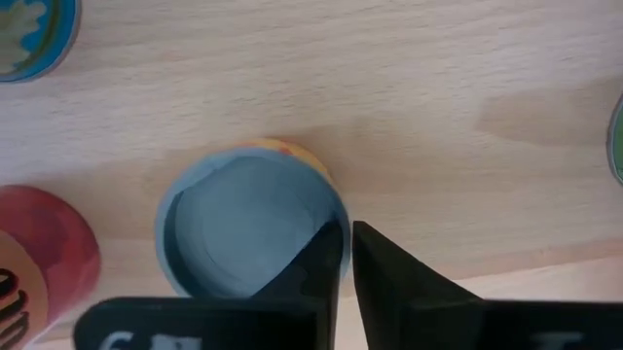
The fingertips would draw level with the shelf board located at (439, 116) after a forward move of 3.2 centimeters.
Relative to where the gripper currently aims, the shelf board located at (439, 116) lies 4.0 centimeters to the right and 3.6 centimeters up.
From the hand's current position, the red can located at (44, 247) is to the left.
